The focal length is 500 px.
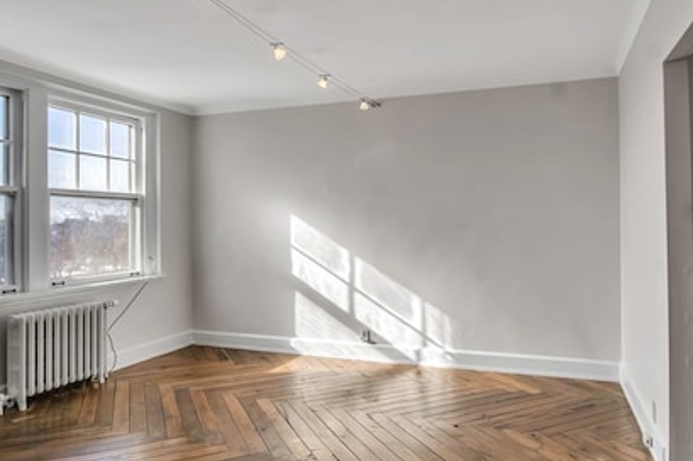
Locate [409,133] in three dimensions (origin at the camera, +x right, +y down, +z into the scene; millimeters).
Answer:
(582, -893, 4534)

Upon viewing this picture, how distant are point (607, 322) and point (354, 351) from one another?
7.29 ft

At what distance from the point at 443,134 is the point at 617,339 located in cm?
223

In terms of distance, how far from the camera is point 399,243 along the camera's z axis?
4.56 meters

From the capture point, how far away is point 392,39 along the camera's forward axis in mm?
3239

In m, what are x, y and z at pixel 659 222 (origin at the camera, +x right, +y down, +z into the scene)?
(1.60, -0.04, 2.45)

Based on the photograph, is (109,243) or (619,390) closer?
(619,390)

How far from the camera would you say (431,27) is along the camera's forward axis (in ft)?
9.96

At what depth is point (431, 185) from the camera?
445cm

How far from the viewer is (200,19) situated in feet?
9.66

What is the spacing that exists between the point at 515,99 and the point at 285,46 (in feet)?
6.59

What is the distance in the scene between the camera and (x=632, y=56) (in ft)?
10.2

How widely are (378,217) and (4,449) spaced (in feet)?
10.3

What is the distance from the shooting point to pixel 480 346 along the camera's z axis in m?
4.28

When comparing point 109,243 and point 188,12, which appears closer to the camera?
point 188,12

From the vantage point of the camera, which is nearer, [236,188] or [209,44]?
[209,44]

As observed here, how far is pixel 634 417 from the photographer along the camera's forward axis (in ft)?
10.3

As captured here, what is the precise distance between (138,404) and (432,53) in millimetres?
3286

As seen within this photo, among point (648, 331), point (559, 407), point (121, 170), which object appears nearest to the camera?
point (648, 331)

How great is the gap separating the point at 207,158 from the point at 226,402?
271cm

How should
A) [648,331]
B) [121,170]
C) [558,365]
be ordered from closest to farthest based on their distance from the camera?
1. [648,331]
2. [558,365]
3. [121,170]

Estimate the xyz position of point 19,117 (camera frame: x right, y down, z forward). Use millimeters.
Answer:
(-2461, -851, 3888)

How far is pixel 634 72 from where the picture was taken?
10.1ft
